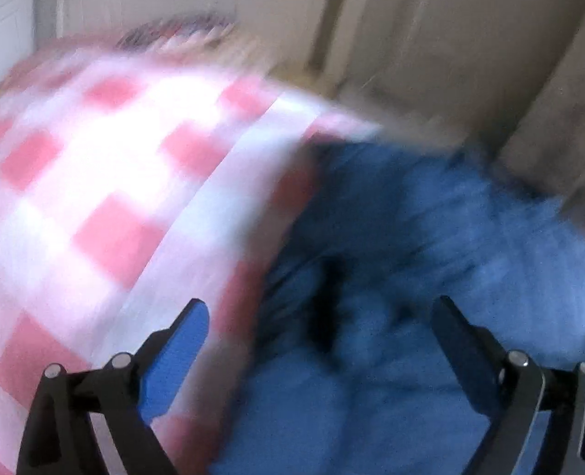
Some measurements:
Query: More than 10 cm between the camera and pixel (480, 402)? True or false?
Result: false
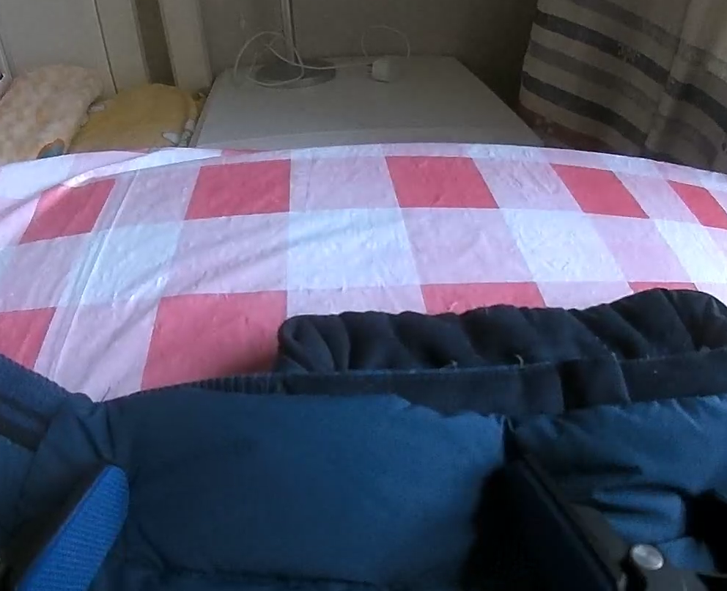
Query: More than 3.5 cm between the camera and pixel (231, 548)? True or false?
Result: true
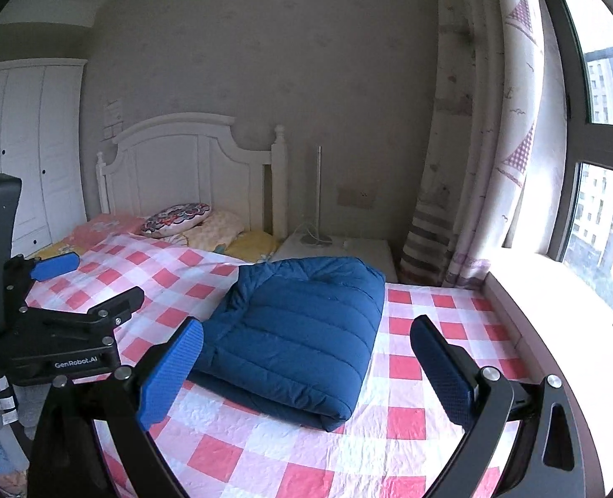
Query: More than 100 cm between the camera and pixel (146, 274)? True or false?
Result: false
